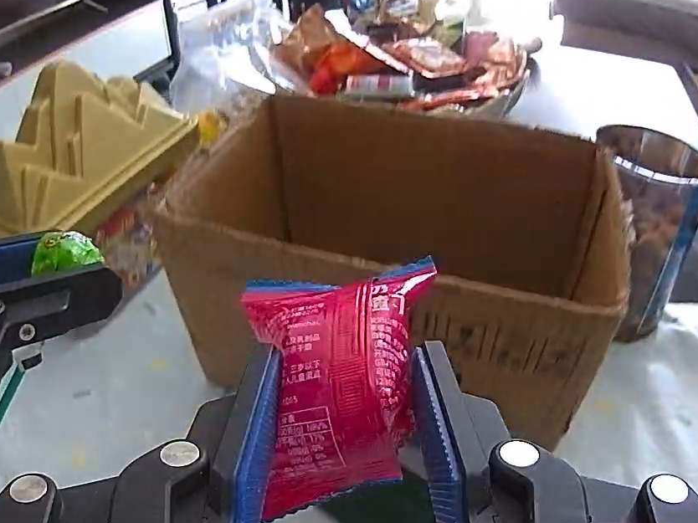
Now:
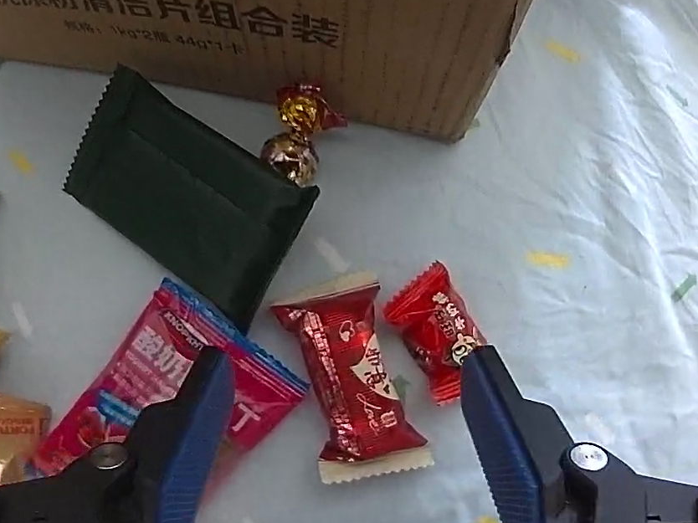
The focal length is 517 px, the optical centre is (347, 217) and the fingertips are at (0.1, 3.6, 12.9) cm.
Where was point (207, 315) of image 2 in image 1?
out of view
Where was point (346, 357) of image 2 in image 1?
out of view
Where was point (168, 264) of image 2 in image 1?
out of view
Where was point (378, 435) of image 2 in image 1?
out of view
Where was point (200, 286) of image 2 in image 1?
out of view
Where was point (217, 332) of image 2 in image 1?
out of view
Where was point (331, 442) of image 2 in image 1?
out of view
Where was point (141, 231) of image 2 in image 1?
[348, 518]
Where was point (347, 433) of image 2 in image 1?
out of view
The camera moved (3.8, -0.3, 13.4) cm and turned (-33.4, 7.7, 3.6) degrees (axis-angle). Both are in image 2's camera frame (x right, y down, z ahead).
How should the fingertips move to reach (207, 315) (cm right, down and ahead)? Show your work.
Same point in image 1: out of view, so can't triangulate
Depth ≈ 15.1 cm
Right of the camera ≈ -4.3 cm
Down from the camera ≈ 3.0 cm
From the fingertips = (right, down, depth) - fingertips = (-4.3, 3.0, 15.1) - (0.1, 3.6, 12.9) = (-4.4, -0.6, 2.2) cm
If I closed now, would that point be between the fingertips? no
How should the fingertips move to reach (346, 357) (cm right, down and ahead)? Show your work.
Same point in image 1: out of view, so can't triangulate
Depth ≈ 14.1 cm
Right of the camera = (x - centre x) × depth / focal length = (346 - 347) × 14.1 / 517 = 0.0 cm
Down from the camera = (y - centre y) × depth / focal length = (357 - 217) × 14.1 / 517 = 3.8 cm
From the fingertips = (right, down, depth) - fingertips = (0.0, 3.8, 14.1) - (0.1, 3.6, 12.9) = (-0.1, 0.2, 1.2) cm
If I closed now, would that point be between the fingertips? maybe
